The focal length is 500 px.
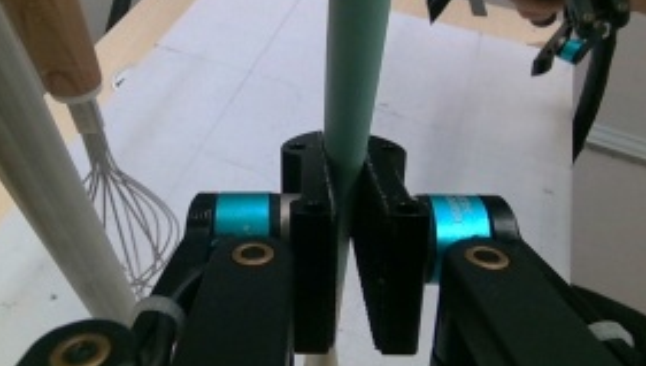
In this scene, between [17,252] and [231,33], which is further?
[231,33]

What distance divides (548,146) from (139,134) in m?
0.443

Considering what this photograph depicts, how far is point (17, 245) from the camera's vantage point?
43.3 cm

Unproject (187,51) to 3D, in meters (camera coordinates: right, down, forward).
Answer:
(-0.169, -0.163, 0.601)

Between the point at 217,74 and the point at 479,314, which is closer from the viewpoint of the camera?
the point at 479,314

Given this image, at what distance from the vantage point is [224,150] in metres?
0.517

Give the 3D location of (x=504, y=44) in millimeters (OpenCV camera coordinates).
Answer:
(237, -182, 660)

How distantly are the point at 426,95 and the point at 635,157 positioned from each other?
1.095 m

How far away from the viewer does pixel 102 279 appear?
17.8cm

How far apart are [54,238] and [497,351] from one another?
0.450 ft

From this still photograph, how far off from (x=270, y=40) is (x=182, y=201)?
0.853ft

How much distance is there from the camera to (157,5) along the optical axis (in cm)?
67.1

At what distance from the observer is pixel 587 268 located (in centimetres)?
121.9

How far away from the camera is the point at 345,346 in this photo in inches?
16.22

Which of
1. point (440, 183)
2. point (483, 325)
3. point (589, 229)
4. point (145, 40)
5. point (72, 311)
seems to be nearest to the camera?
point (483, 325)

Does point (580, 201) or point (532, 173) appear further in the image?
point (580, 201)

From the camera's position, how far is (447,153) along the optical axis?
54.3cm

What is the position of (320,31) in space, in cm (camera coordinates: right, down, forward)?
(-0.4, -19.9, 64.6)

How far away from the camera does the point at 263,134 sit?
0.534 meters

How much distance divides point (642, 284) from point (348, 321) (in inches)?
41.82

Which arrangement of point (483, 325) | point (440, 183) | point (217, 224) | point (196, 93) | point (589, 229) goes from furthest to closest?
point (589, 229), point (196, 93), point (440, 183), point (217, 224), point (483, 325)

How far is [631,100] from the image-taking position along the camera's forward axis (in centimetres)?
155.6

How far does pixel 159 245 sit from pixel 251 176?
11.3cm
